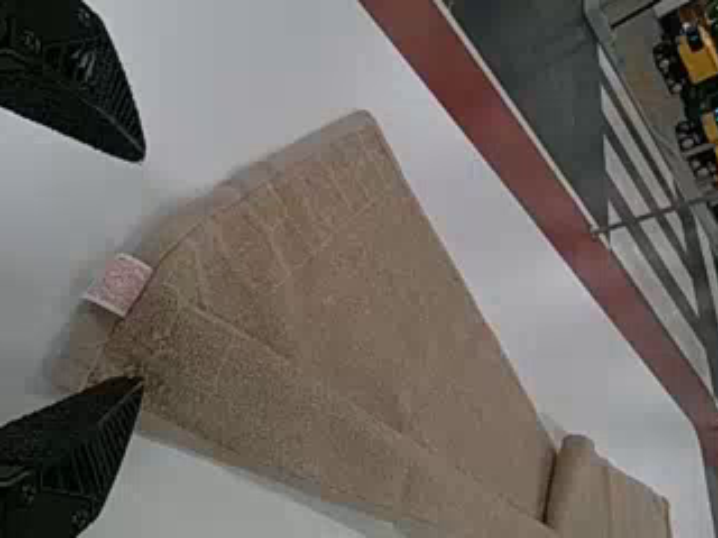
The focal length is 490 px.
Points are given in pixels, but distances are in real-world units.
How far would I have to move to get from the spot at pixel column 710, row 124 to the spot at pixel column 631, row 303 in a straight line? 174.1 in
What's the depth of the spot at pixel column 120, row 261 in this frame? 9.3 in
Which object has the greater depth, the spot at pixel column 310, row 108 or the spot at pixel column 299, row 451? the spot at pixel column 310, row 108
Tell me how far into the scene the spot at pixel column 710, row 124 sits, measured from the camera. 261.4 in
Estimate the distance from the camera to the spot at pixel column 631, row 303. 148.9 in
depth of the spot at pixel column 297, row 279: 12.5 in
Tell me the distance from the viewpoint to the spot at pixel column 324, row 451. 11.6 in
